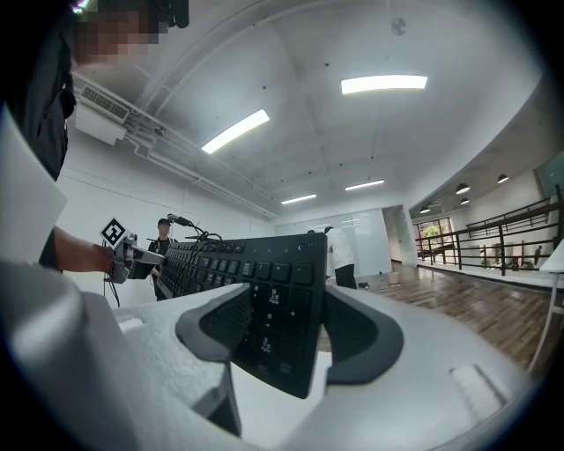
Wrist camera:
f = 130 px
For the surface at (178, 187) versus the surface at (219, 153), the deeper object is the surface at (219, 153).
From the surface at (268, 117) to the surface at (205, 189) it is 2.4 m.
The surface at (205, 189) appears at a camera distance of 2.9 m.
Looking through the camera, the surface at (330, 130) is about 2.5 m away.
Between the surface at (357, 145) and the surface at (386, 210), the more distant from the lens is the surface at (386, 210).
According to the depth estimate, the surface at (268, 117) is 1.4 m from the camera.
